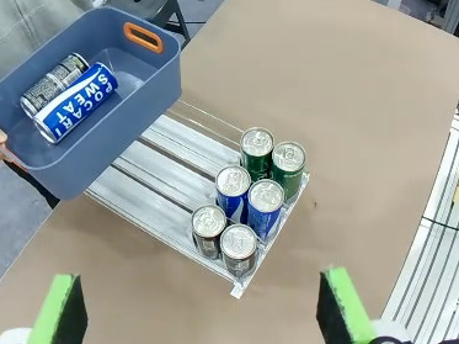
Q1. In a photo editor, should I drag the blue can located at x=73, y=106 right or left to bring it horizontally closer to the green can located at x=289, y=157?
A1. Right.

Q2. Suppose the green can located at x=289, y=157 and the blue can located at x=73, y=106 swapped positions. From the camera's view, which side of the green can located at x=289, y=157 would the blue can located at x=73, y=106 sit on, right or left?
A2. Right.

